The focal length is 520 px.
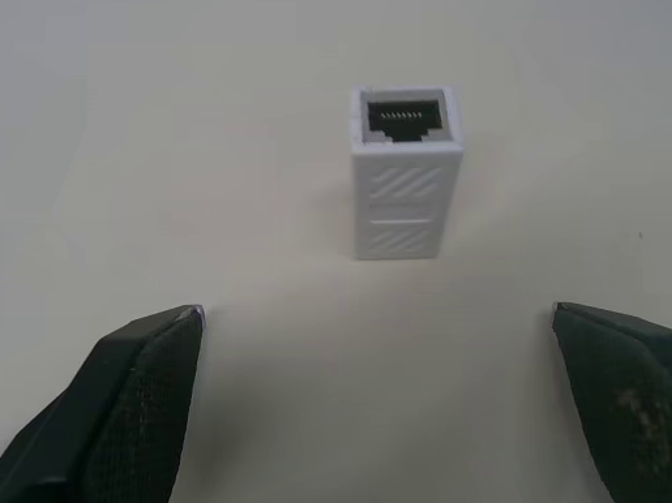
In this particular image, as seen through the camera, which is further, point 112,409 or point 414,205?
point 414,205

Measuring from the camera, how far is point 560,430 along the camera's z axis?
0.096m

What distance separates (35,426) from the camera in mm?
61

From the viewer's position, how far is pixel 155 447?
0.073 meters

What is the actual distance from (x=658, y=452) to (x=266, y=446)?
0.064 meters

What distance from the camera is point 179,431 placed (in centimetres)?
8.3

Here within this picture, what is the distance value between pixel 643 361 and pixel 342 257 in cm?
6.6

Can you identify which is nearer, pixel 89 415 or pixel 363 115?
pixel 89 415

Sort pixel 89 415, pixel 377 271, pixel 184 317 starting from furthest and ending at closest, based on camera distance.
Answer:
pixel 377 271
pixel 184 317
pixel 89 415

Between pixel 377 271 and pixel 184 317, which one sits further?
pixel 377 271

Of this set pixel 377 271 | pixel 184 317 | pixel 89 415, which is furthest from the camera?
pixel 377 271

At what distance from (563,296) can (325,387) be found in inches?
2.19

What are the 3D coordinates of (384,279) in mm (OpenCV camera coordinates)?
(11, 6, 116)

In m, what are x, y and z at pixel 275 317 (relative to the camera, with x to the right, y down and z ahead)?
(-0.013, 0.014, 0.111)

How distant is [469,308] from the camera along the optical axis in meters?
0.112

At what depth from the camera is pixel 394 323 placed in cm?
11.0

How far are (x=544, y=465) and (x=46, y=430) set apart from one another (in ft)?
0.269

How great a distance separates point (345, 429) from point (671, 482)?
53 mm

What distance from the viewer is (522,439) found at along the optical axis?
3.76 inches

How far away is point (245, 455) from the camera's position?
0.094m

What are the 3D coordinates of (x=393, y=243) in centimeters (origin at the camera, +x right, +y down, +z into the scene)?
(1.2, -0.2, 11.2)

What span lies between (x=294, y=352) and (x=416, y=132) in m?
0.050

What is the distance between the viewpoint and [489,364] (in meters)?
0.104
